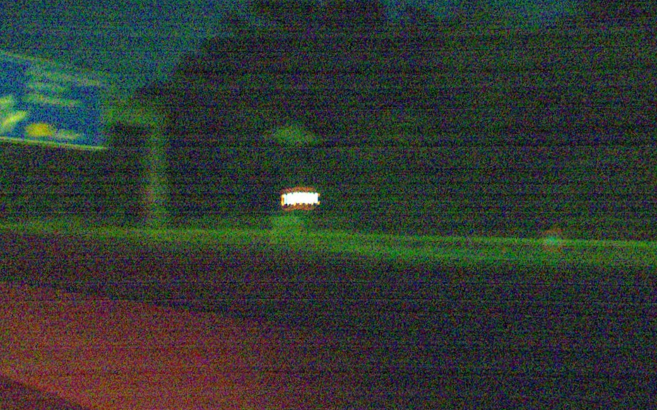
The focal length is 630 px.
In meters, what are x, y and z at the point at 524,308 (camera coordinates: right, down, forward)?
(0.89, 0.46, 2.96)

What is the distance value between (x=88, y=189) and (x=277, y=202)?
18507 millimetres

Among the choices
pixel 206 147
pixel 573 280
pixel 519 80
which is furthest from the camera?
pixel 206 147

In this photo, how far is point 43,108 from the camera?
32.6 meters

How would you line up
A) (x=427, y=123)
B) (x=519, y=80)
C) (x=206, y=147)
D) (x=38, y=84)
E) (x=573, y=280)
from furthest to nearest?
(x=206, y=147) → (x=38, y=84) → (x=519, y=80) → (x=427, y=123) → (x=573, y=280)

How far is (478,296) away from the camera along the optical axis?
3178 mm

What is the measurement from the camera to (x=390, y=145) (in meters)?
29.1

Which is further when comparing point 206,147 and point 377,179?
point 206,147

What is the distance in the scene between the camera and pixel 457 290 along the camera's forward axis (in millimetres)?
3254

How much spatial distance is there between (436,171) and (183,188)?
756 inches

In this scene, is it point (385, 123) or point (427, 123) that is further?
point (385, 123)

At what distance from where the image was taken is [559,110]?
3157 centimetres

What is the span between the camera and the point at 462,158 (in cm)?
2902

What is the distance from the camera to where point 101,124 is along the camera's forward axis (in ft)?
116

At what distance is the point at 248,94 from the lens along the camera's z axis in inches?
1736

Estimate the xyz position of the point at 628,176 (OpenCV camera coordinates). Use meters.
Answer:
(10.55, -0.99, 22.88)

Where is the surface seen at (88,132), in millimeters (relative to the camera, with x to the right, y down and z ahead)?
(-13501, -3997, 34687)

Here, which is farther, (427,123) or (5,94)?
(5,94)

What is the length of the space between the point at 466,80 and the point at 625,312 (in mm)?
28452

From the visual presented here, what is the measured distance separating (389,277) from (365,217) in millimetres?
27031

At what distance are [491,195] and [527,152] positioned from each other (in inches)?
223

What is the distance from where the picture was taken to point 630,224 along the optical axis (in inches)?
921

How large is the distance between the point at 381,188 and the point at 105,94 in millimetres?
17294
